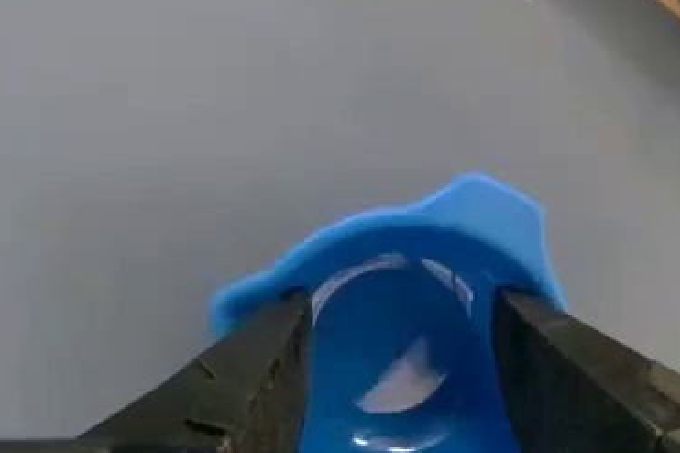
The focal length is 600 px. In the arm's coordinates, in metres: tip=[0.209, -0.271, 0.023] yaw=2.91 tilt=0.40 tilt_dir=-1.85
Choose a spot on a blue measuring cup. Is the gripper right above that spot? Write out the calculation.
Blue measuring cup: at (407, 371)
Spot straight below the gripper: (416, 322)
Error right in the picture: about -0.001 m
Error up in the picture: about -0.009 m
Picture right, in the arm's axes = (cos(yaw), sin(yaw)) = (cos(2.91), sin(2.91)) = (-0.973, 0.230)
Picture up, in the arm's axes = (-sin(yaw), cos(yaw)) = (-0.230, -0.973)
Move = error right * picture right + error up * picture up = -0.001 * (-0.973, 0.230) + (-0.009) * (-0.230, -0.973) = (0.003, 0.009) m
Goal = tip + move = (0.209, -0.271) + (0.003, 0.009) = (0.212, -0.262) m
Length of the move = sqrt(0.003^2 + 0.009^2) = 0.009 m
Lined up (within 0.02 m)? 0.009 < 0.02, so yes
